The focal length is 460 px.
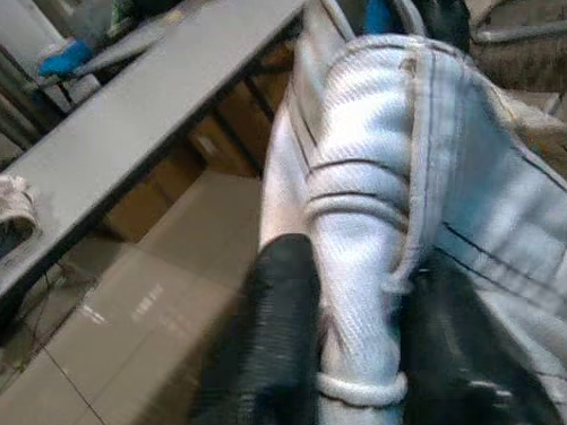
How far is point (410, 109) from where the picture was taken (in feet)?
0.255

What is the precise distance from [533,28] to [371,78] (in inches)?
40.97

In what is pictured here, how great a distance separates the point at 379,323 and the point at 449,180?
0.030 meters

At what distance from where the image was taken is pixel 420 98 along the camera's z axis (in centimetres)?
7.8

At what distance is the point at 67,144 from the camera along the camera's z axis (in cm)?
99.1

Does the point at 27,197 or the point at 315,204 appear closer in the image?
the point at 315,204

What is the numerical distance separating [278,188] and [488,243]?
5.6 cm

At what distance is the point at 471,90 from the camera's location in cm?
8.4

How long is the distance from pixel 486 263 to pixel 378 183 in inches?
1.44

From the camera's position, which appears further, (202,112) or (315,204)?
(202,112)

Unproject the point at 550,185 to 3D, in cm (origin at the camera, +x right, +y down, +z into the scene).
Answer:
(5.8, -0.6, 9.6)

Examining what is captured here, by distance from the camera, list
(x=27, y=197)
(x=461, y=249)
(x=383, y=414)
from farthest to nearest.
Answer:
(x=27, y=197)
(x=461, y=249)
(x=383, y=414)

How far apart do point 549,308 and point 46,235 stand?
2.266 feet

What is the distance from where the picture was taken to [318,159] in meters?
0.082

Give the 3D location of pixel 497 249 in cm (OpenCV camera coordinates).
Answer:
(4.5, 0.8, 9.4)

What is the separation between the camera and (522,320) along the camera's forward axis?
9.4 cm

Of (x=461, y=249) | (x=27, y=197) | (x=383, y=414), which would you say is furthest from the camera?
(x=27, y=197)

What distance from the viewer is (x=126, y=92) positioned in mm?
1035

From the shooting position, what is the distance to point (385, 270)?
7.2 cm

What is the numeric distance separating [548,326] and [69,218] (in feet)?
2.221

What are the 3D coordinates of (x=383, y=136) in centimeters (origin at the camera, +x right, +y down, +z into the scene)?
(1.7, -1.3, 7.7)

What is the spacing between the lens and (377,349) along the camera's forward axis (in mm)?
66

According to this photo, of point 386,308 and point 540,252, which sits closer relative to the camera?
point 386,308
